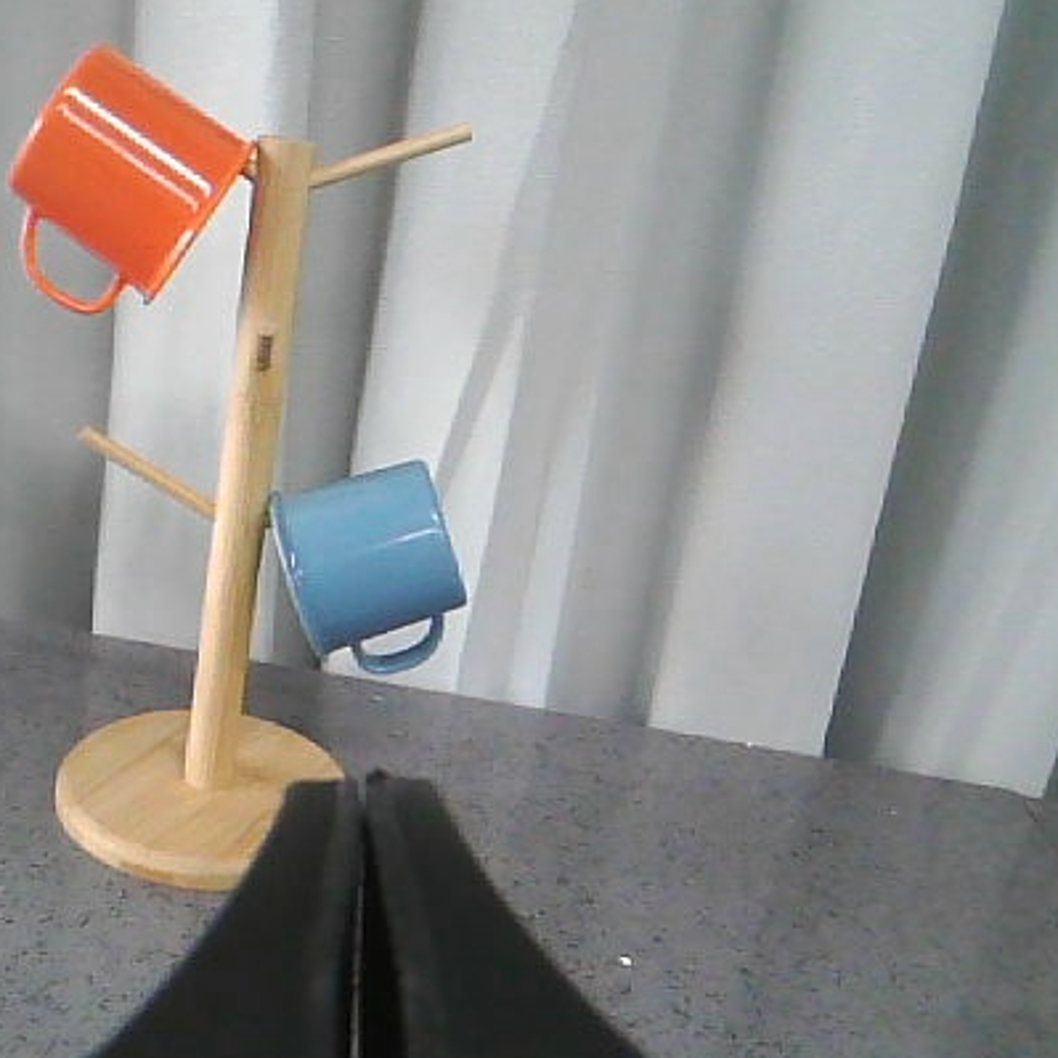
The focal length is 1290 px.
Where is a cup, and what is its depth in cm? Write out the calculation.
Pixel: (361, 542)
Edges: (292, 595), (453, 548)
Size in the image = √((453 - 292)² + (595 - 548)²) = 168 px
Real size ≈ 6.8 cm
Depth = focal length × real size / size in the image = 1290 × 6.8 / 168 = 52.2 cm
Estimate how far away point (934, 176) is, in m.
0.59
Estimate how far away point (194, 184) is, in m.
0.46
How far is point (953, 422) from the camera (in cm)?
65.5
